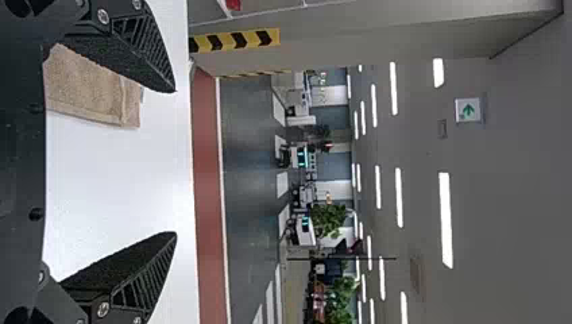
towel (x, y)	(95,92)
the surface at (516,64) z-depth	2.39 m
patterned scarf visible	False
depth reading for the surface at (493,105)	2.73 m
